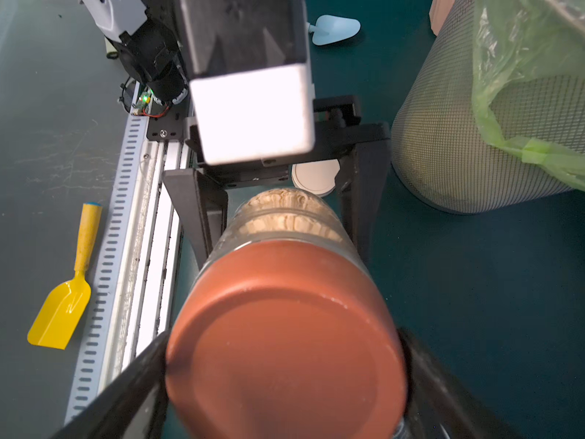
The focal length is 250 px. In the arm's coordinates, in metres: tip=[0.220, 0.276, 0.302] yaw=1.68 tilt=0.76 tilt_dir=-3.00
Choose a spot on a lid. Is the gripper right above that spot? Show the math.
Lid: at (284, 354)
Where the gripper would land: (277, 347)
Offset right in the image ≈ 0.002 m
Offset up in the image ≈ 0.003 m
Image right, in the arm's axes = (cos(yaw), sin(yaw)) = (cos(1.68), sin(1.68)) = (-0.109, 0.994)
Image up, in the arm's axes = (-sin(yaw), cos(yaw)) = (-0.994, -0.109)
Move = offset right × image right + offset up × image up = 0.002 × (-0.109, 0.994) + 0.003 × (-0.994, -0.109) = (-0.003, 0.002) m
Goal = tip + move = (0.220, 0.276) + (-0.003, 0.002) = (0.217, 0.278) m
Distance to move = √((-0.003)² + 0.002²) = 0.004 m
Lined up (within 0.02 m)? 0.004 < 0.02, so yes
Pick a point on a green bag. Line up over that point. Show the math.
Green bag: at (535, 38)
Where the gripper would land: (277, 347)
Offset right in the image ≈ 0.160 m
Offset up in the image ≈ 0.162 m
Image right, in the arm's axes = (cos(yaw), sin(yaw)) = (cos(1.68), sin(1.68)) = (-0.109, 0.994)
Image up, in the arm's axes = (-sin(yaw), cos(yaw)) = (-0.994, -0.109)
Move = offset right × image right + offset up × image up = 0.160 × (-0.109, 0.994) + 0.162 × (-0.994, -0.109) = (-0.178, 0.141) m
Goal = tip + move = (0.220, 0.276) + (-0.178, 0.141) = (0.042, 0.417) m
Distance to move = √((-0.178)² + 0.141²) = 0.227 m
Lined up already (within 0.02 m)? 0.227 ≥ 0.02, so no
